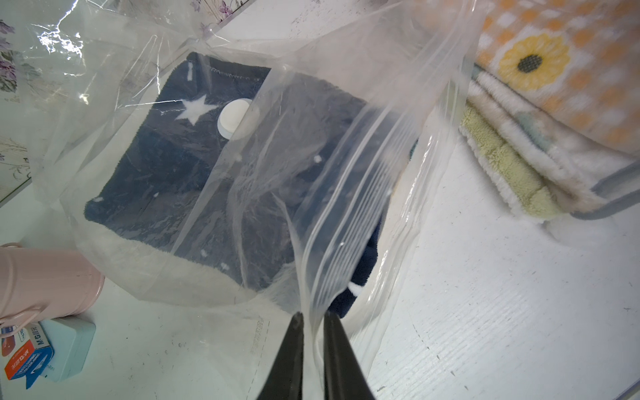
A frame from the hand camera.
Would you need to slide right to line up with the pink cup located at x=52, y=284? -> no
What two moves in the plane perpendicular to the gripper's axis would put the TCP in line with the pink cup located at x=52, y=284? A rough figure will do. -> It's 34 centimetres left and 13 centimetres down in the gripper's frame.
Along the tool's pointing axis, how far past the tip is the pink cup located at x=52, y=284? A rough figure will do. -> The pink cup located at x=52, y=284 is 15 centimetres ahead.
